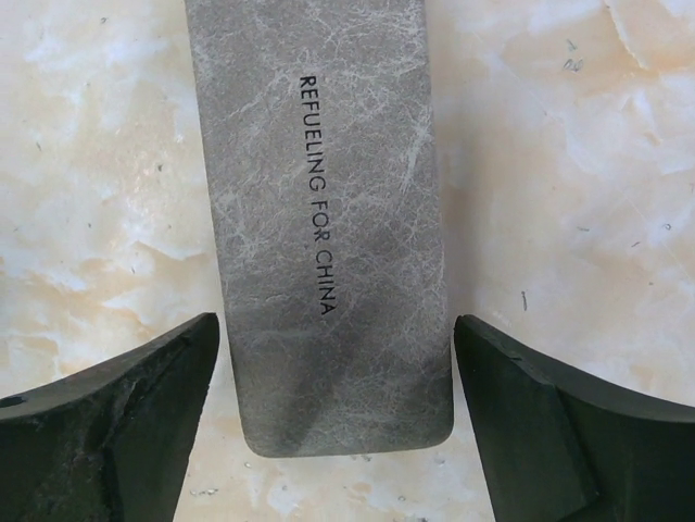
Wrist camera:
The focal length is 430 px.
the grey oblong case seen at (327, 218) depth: 12.0 centimetres
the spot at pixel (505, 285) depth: 15.4 centimetres
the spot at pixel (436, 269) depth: 12.0 centimetres
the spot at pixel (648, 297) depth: 15.3 centimetres
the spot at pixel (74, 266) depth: 16.0 centimetres
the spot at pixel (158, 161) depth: 15.4 centimetres
